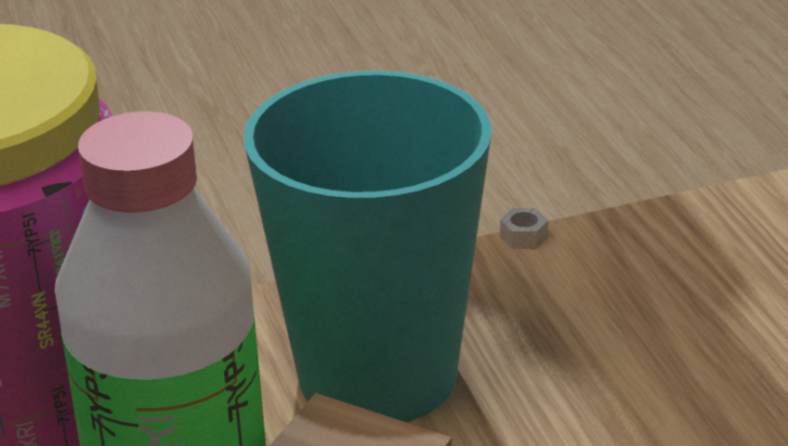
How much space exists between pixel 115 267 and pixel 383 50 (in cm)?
178.1

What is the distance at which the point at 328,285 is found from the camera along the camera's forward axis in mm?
546

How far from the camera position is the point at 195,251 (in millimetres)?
465

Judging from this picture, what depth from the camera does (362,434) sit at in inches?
20.11

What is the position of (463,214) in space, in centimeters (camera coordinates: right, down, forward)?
(2.2, -0.3, 54.2)

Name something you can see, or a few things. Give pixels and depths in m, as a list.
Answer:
- nut [524, 228]: 0.665 m

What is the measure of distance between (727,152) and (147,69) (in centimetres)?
73.1

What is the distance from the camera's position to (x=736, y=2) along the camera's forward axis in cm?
231.1

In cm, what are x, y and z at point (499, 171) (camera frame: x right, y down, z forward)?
(11.9, -5.8, 197.7)

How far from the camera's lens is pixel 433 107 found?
0.579 meters

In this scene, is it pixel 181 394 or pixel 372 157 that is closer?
pixel 181 394

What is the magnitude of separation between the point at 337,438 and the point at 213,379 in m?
0.050

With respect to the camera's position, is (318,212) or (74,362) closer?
(74,362)

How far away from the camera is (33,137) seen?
0.496m

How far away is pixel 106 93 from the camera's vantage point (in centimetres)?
215.2

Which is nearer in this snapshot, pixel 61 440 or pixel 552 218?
pixel 61 440

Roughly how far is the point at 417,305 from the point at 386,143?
0.067 m

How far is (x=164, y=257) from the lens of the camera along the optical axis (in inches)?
18.10
